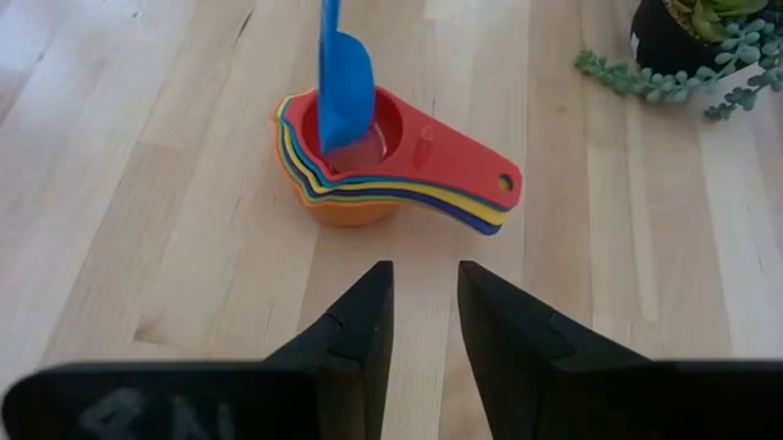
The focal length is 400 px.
Give the sideways, vertical and forward/back distances from the fingertips to the small blue scoop-shaped cup.
Options: right 0.030 m, up 0.050 m and forward 0.088 m | left 0.030 m, up 0.050 m and forward 0.088 m | right 0.030 m, down 0.050 m and forward 0.088 m | left 0.030 m, down 0.050 m and forward 0.088 m
left 0.030 m, up 0.050 m and forward 0.088 m
